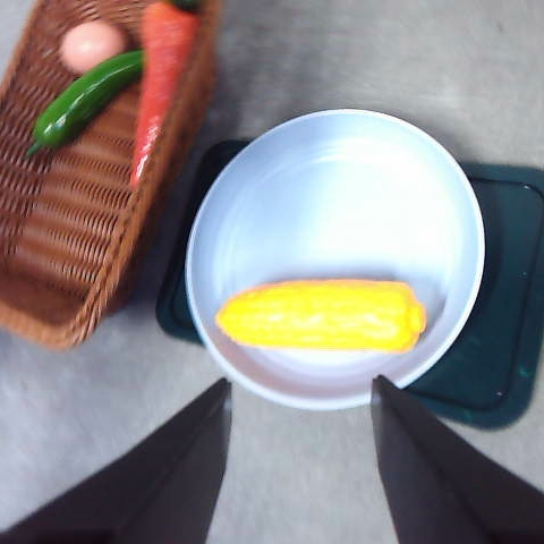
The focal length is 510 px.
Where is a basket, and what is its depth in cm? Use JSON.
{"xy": [66, 194], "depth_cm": 44.6}
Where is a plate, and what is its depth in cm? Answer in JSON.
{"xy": [337, 194], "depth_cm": 36.3}
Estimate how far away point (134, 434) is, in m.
0.381
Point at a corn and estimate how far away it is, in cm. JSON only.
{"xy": [321, 314], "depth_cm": 29.9}
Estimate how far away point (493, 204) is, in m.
0.324
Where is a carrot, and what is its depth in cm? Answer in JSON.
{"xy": [161, 79], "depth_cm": 37.1}
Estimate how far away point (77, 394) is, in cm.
40.8
